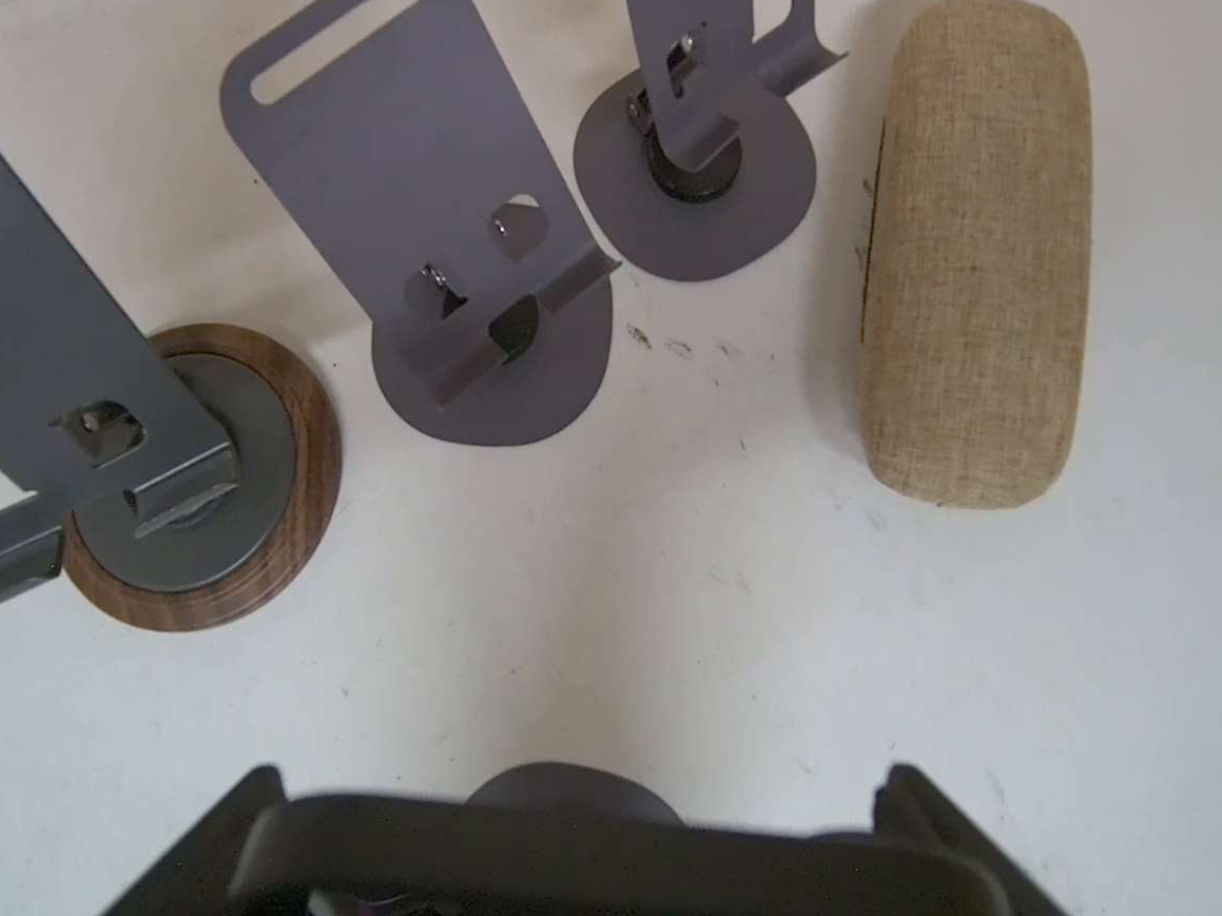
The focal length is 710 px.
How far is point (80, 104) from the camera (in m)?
0.277
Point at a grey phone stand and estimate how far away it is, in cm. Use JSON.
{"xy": [403, 158], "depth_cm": 16.5}
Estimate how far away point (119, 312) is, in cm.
15.4
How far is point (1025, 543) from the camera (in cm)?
22.8
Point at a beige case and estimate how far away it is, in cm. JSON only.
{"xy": [986, 171], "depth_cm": 21.5}
